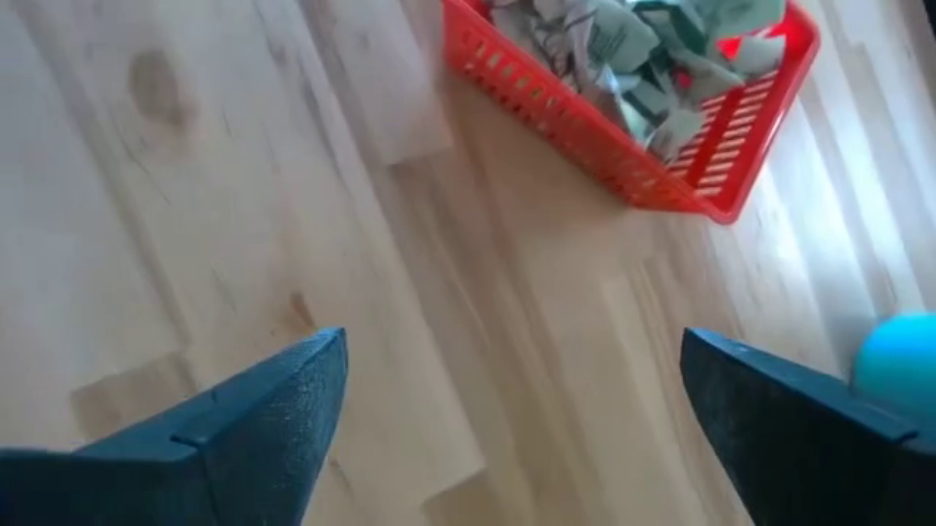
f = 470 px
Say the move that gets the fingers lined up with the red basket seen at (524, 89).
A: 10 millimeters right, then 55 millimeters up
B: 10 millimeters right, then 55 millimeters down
A
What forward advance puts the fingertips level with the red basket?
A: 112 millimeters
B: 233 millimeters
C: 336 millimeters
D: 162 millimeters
A
